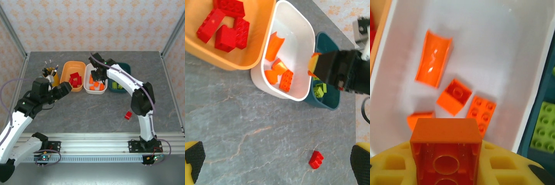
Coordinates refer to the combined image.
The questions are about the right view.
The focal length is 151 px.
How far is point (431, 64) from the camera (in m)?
0.192
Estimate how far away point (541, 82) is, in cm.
14.8
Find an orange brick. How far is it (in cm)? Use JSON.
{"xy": [447, 148], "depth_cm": 7.0}
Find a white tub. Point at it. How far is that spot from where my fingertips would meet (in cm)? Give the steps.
Where the fingertips would meet: at (449, 147), depth ≈ 9.3 cm
White tub: at (497, 34), depth ≈ 20.8 cm
Forward = object depth - fingertip depth = 20.8 - 9.3 = 11.5 cm
Right of the fingertips ≈ 6.7 cm
Down from the fingertips ≈ -11.3 cm
Distance = √(forward² + right² + down²) = √(11.5² + 6.7² + (-11.3)²) = 17.5 cm
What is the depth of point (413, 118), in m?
0.187
